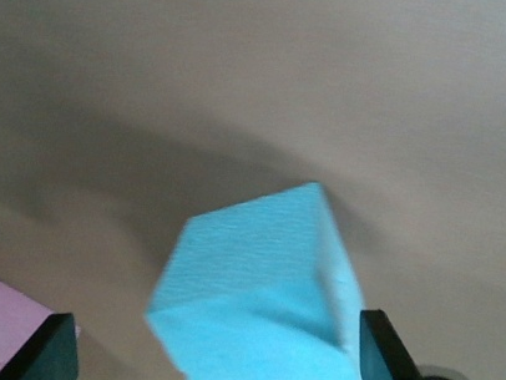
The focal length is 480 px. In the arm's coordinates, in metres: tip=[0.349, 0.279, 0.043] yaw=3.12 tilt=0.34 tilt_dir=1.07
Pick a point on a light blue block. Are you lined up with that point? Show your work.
Light blue block: at (257, 303)
Going straight down, the gripper lands at: (219, 319)
Error right in the picture ≈ 0.015 m
Error up in the picture ≈ 0.020 m
Picture right, in the arm's axes = (cos(yaw), sin(yaw)) = (cos(3.12), sin(3.12)) = (-1.000, 0.022)
Picture up, in the arm's axes = (-sin(yaw), cos(yaw)) = (-0.022, -1.000)
Move = error right × picture right + error up × picture up = 0.015 × (-1.000, 0.022) + 0.020 × (-0.022, -1.000) = (-0.015, -0.020) m
Goal = tip + move = (0.349, 0.279) + (-0.015, -0.020) = (0.334, 0.259) m
Length of the move = √((-0.015)² + (-0.020)²) = 0.025 m
Lined up (within 0.02 m)? 0.025 ≥ 0.02, so no
